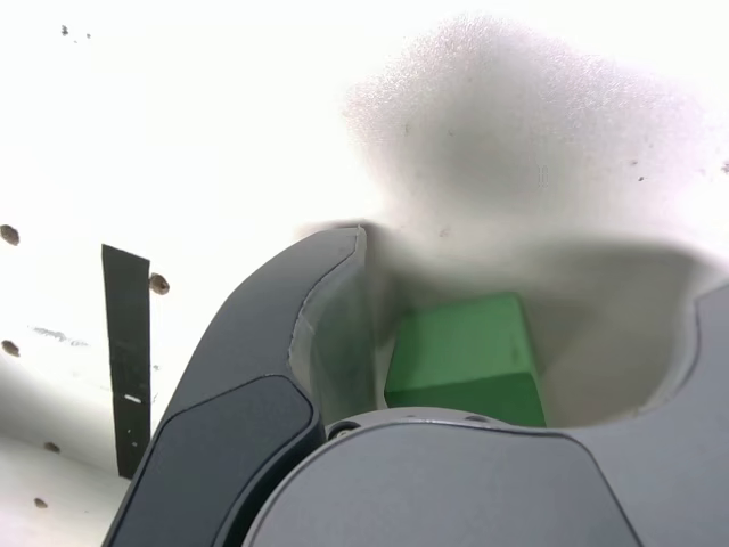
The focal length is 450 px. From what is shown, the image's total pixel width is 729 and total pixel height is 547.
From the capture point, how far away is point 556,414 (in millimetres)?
164

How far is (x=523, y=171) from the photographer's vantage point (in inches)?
4.92

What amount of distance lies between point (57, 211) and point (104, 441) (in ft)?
0.431

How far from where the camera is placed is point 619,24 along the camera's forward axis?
0.104 m

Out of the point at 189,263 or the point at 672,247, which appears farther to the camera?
the point at 189,263

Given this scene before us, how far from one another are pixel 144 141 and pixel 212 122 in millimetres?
26

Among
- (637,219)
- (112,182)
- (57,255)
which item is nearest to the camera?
(637,219)

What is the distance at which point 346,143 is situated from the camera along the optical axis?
5.16 inches

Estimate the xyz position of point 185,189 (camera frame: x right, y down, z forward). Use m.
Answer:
(-0.059, -0.029, 0.150)

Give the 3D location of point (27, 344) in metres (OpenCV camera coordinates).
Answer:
(-0.155, 0.033, 0.205)

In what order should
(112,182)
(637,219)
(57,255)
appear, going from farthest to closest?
(57,255), (112,182), (637,219)

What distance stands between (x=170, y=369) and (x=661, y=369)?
19.0cm

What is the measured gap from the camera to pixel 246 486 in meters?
0.061

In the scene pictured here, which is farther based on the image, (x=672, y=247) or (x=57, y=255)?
(x=57, y=255)

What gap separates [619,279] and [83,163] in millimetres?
180

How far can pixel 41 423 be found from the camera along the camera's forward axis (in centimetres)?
23.5

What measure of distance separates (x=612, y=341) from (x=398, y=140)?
3.75 inches

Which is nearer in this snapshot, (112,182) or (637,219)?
(637,219)

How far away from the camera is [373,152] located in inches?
5.15

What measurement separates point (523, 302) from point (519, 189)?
38mm

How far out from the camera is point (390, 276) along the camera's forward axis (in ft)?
0.491

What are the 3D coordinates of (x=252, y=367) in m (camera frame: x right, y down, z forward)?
(-0.019, 0.016, 0.078)

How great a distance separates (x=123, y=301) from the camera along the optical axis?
0.180 metres
